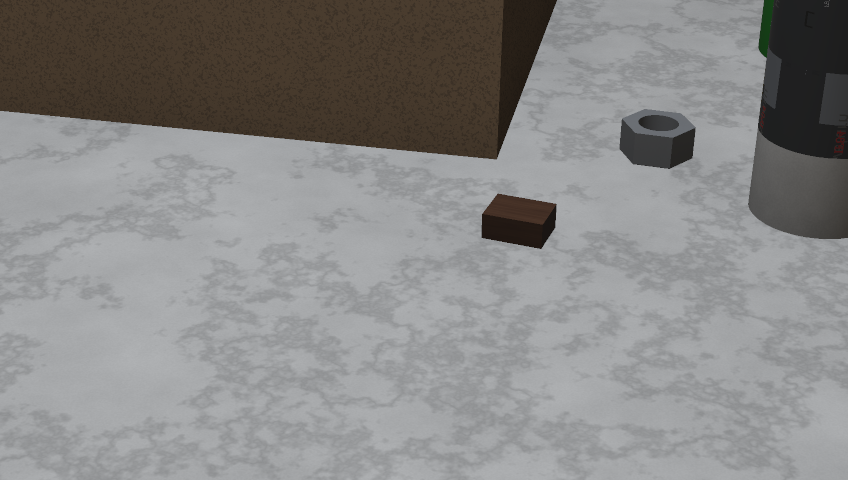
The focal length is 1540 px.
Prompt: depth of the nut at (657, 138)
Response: 0.754 metres

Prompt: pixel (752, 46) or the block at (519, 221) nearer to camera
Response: the block at (519, 221)

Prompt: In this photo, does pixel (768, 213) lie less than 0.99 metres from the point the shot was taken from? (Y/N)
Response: Y

